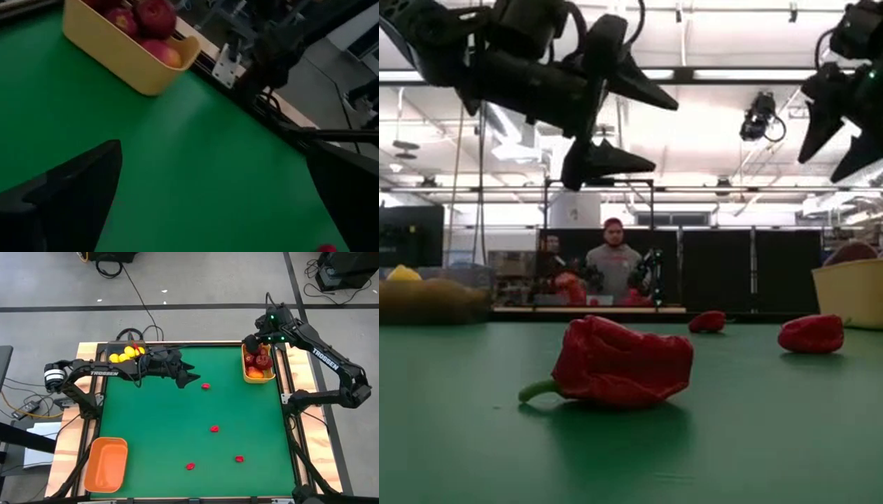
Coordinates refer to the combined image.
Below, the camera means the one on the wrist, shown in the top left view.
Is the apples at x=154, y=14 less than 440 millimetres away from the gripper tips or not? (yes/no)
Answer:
Yes
